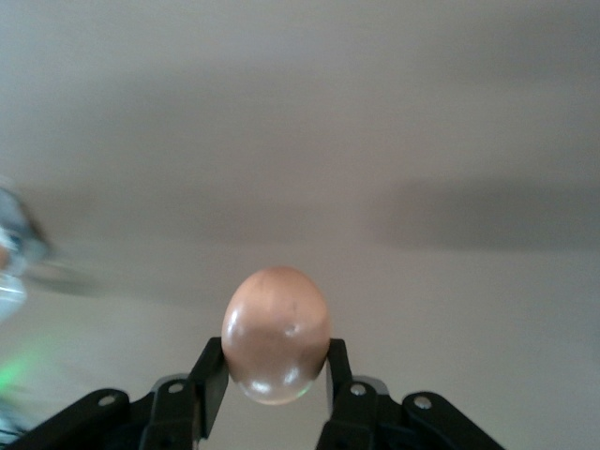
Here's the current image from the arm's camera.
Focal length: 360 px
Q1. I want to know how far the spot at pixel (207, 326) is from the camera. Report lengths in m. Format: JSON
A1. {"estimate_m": 0.419}

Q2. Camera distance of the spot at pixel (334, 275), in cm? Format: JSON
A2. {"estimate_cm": 32.1}

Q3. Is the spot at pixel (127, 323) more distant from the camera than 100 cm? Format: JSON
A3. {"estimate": false}

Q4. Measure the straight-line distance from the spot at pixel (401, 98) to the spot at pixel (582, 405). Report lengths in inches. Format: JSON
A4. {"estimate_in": 12.4}

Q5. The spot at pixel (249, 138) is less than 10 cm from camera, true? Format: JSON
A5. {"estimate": false}

